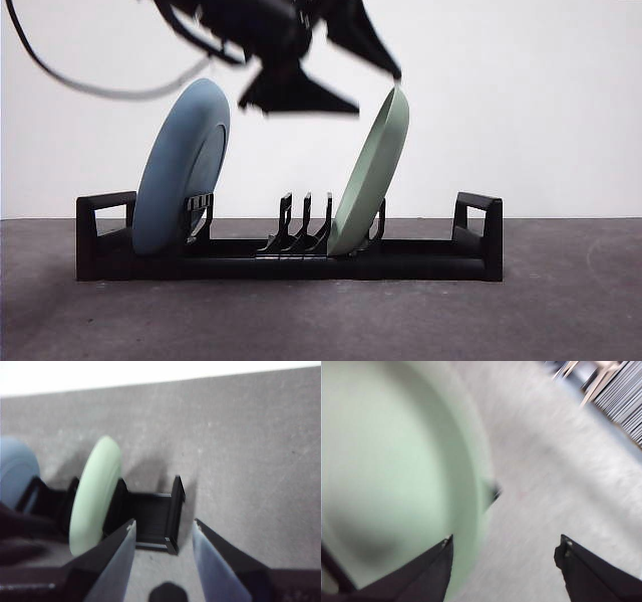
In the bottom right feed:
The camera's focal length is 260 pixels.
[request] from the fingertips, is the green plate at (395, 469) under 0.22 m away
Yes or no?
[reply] yes
